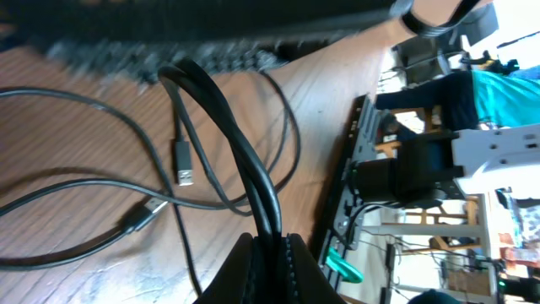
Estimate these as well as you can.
the spot at pixel [497, 250] camera distance (m) = 1.362
the spot at pixel [49, 291] camera distance (m) = 0.169
the spot at pixel [28, 201]–the spot at pixel [150, 187] distance (m) = 0.077
